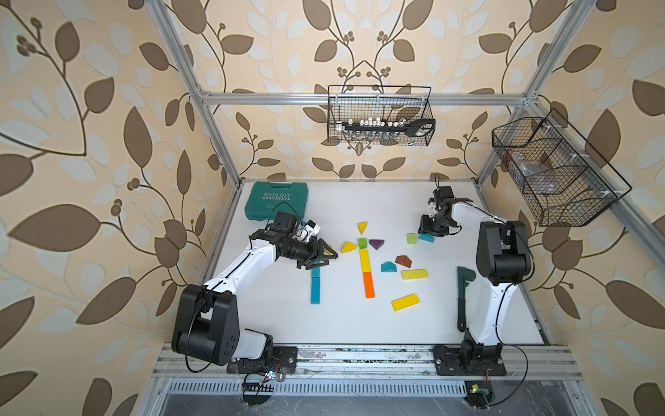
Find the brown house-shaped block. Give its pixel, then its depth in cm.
(403, 260), 94.1 cm
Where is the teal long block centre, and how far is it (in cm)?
(315, 279), 91.2 cm
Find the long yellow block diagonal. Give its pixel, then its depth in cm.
(364, 254), 98.6 cm
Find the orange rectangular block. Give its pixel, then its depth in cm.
(368, 281), 90.8 cm
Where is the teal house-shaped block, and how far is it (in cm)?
(388, 267), 92.3 cm
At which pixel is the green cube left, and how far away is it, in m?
(363, 242), 1.006 m
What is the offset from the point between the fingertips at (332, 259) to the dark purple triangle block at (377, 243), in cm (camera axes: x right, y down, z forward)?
16.6, -2.4, 17.6
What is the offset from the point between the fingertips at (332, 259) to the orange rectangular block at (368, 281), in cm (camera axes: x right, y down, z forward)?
12.4, 9.8, 9.8
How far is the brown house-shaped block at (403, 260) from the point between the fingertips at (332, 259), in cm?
29.0
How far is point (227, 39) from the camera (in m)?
0.804
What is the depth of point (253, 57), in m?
0.849
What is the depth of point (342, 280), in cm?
91.7
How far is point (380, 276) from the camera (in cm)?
92.1
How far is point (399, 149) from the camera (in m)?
1.138
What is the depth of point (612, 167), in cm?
62.4
